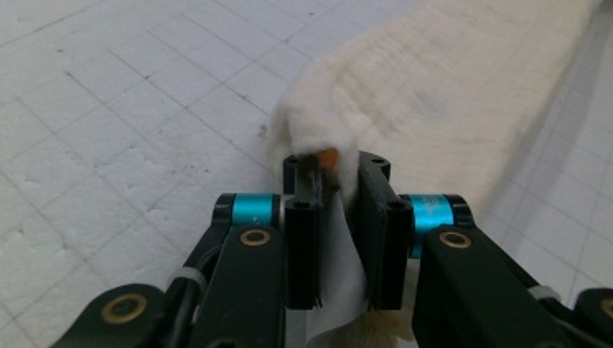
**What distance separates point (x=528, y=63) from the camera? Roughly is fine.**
16cm.

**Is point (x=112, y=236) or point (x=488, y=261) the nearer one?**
Point (x=488, y=261).

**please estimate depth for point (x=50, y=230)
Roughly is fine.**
10cm.

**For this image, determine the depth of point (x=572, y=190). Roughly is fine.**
14cm.

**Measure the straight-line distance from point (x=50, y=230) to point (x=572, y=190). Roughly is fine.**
18cm.

